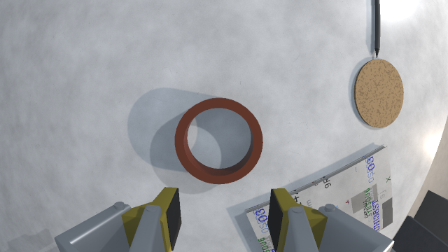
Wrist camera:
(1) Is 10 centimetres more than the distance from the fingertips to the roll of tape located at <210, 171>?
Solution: no
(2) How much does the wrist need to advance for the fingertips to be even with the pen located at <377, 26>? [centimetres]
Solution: 15.1 centimetres
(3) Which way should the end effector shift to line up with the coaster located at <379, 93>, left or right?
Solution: right
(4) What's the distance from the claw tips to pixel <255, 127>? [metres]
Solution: 0.134 metres
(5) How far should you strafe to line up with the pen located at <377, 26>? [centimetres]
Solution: 21.0 centimetres to the right
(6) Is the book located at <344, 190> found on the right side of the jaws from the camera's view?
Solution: yes
